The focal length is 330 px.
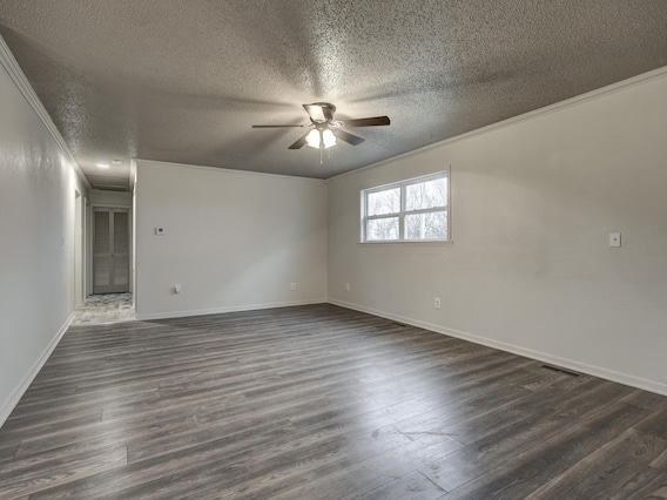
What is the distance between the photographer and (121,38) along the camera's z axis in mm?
2042

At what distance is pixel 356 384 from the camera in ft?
8.80

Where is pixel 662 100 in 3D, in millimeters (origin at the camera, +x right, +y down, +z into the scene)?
(2471, -1126, 2599)

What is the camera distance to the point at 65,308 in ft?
14.1

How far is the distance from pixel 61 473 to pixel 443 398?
2.30m

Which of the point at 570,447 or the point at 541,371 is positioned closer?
the point at 570,447

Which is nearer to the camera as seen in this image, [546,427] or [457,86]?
[546,427]

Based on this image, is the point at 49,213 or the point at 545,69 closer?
the point at 545,69

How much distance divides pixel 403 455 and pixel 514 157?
309 centimetres

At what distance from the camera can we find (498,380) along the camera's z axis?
2.78 meters

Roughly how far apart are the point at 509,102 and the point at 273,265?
4.27 metres

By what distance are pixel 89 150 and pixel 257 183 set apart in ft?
8.06

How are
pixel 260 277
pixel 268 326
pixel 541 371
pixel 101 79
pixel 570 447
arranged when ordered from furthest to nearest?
pixel 260 277 → pixel 268 326 → pixel 541 371 → pixel 101 79 → pixel 570 447

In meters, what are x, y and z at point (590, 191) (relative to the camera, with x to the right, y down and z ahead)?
(2.22, -0.50, 2.97)

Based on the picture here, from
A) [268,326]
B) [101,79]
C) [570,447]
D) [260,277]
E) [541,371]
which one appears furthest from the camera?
[260,277]

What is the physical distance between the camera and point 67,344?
3.63 meters

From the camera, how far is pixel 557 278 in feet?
10.5

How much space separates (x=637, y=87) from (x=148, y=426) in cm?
432

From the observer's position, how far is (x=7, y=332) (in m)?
2.14

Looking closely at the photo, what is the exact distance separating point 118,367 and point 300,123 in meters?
2.99

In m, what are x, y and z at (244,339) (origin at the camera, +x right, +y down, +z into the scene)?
(-1.06, 1.07, 3.90)

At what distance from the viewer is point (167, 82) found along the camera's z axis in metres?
2.60

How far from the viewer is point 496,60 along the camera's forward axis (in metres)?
2.42
